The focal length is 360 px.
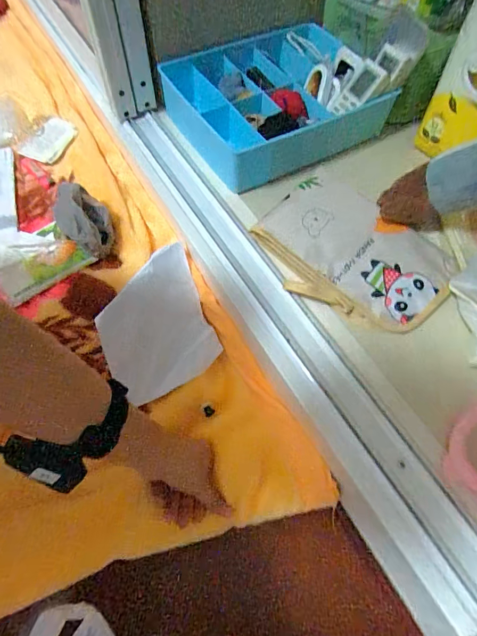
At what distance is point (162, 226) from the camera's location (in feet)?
1.815

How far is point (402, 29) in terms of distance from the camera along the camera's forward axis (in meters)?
0.508

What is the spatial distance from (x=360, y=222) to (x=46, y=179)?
502 millimetres

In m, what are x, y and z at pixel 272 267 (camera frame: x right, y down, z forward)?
(0.044, -0.065, 0.462)

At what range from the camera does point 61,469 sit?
0.330 meters

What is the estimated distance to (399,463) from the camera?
36.8 centimetres

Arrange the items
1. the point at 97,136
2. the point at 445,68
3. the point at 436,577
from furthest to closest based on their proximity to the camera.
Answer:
the point at 97,136, the point at 445,68, the point at 436,577

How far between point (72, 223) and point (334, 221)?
1.138ft

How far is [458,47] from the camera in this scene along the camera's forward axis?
478mm

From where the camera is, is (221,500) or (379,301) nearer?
(221,500)

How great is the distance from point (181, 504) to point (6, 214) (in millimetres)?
498

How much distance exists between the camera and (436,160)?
0.446m

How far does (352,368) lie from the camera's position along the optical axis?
0.416 metres

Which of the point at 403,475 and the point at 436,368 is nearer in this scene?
the point at 403,475

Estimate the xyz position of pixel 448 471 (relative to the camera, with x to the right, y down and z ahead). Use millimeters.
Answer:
(211, 154, 363)

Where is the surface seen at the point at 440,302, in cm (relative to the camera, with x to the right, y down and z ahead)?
(25.3, -1.9, 45.2)

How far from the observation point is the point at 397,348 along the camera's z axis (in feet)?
1.410

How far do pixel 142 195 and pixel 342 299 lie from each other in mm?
353

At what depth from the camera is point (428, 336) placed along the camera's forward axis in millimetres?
435

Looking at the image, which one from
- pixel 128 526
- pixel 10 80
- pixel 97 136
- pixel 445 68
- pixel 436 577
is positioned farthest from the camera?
pixel 10 80

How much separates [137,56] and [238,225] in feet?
1.039

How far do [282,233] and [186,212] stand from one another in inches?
6.01

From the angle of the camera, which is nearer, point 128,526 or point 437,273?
point 128,526
